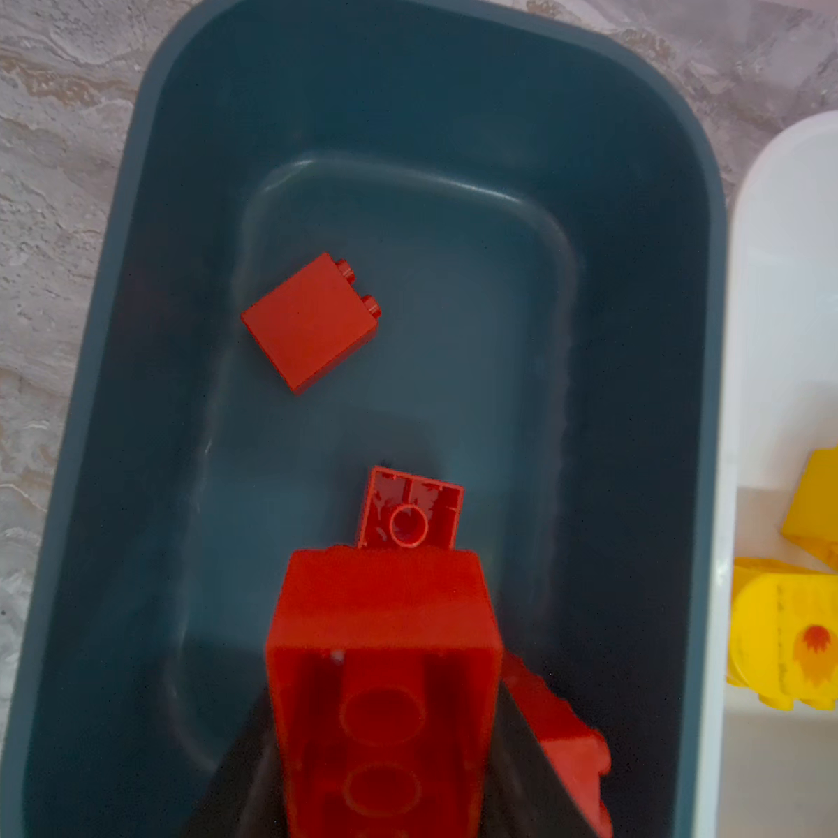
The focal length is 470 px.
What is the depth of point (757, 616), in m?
0.16
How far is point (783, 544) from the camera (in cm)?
19.6
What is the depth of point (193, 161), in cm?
14.2
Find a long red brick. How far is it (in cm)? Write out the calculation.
Pixel: (378, 653)
Edges: (270, 692), (496, 692)
Apparent size = 496 − 270 = 226 px
True size ≈ 3.2 cm
Distance = focal length × true size ÷ apparent size = 470 × 3.2 ÷ 226 = 6.7 cm
